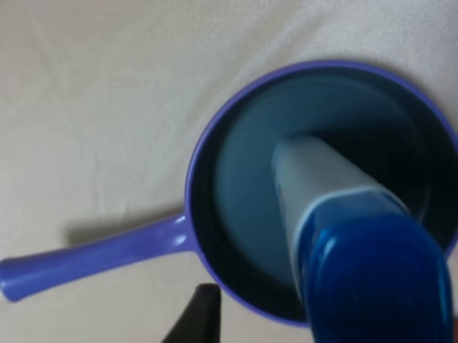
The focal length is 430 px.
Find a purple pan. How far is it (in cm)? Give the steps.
Pixel: (360, 107)
Edges: (196, 147), (283, 322)
Apparent size = √((283 − 196)² + (322 − 147)²) = 195 px
True size ≈ 11.4 cm
Distance = focal length × true size ÷ apparent size = 430 × 11.4 ÷ 195 = 25.1 cm
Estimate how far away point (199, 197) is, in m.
0.259
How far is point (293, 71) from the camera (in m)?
0.235
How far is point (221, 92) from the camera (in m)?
0.268
